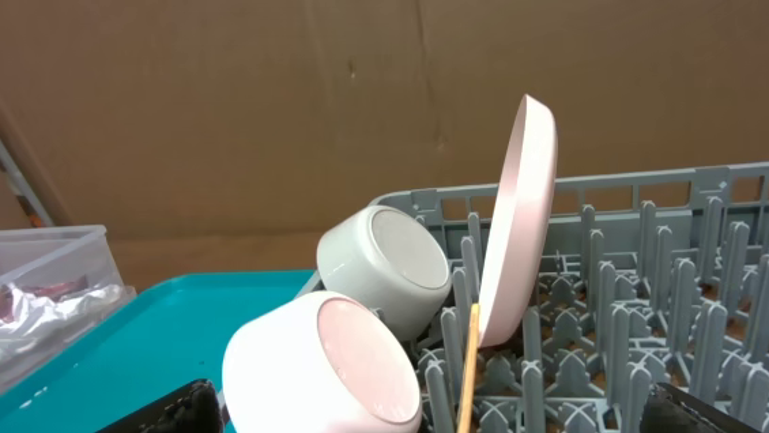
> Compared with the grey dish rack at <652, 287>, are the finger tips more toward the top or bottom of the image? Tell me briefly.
The finger tips are closer to the bottom edge than the grey dish rack at <652, 287>.
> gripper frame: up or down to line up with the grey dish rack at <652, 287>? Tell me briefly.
Shift down.
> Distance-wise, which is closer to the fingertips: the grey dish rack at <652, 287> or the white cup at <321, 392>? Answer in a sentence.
Considering the grey dish rack and the white cup at <321, 392>, the one nearest the gripper tips turns out to be the white cup.
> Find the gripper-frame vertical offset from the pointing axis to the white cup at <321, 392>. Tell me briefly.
It's 78 mm down.
